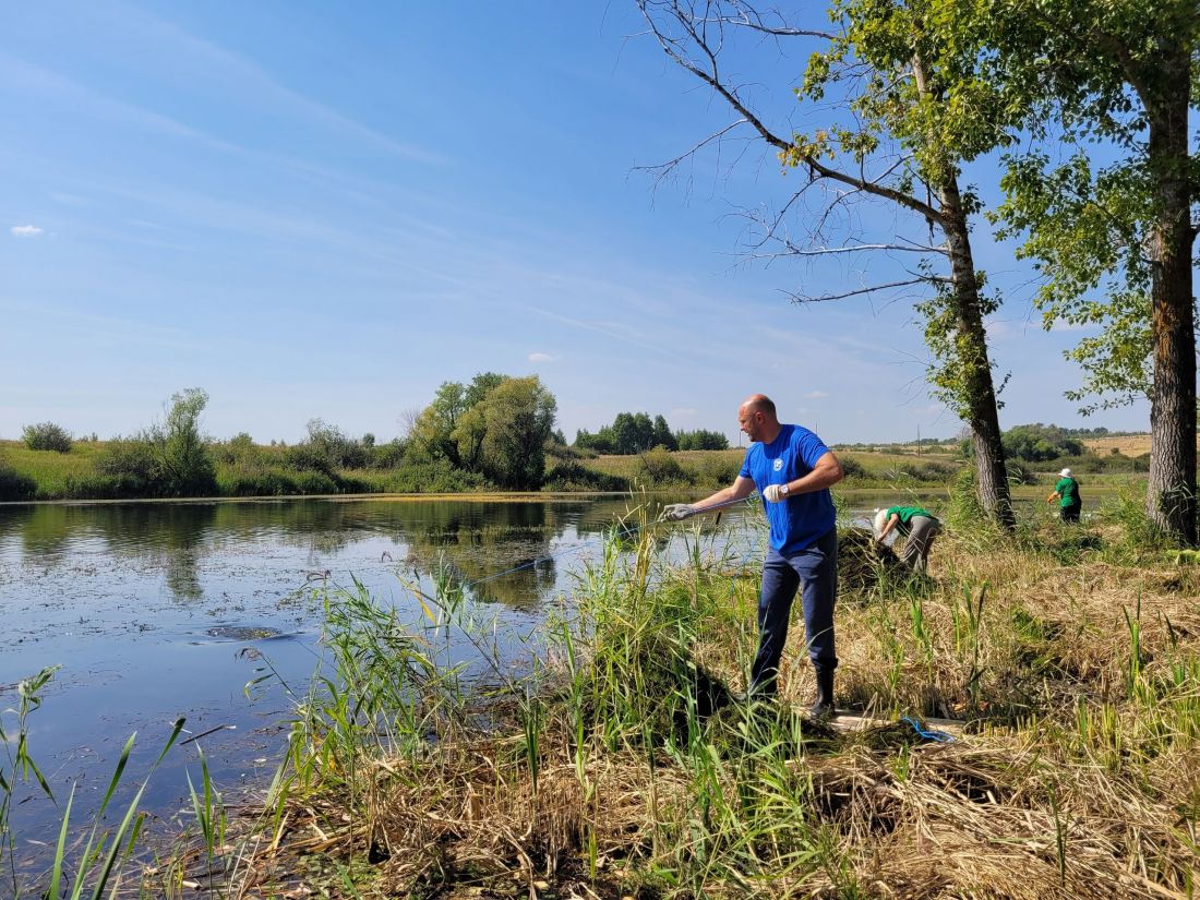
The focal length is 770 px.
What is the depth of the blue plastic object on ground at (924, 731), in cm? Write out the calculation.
Edges: (901, 717), (954, 741)
True size ≈ 29.8 cm
Size in pixels = √((954 − 901)² + (741 − 717)²) = 58 px
Depth = focal length × true size / size in pixels = 770 × 29.8 / 58 = 395.6 cm
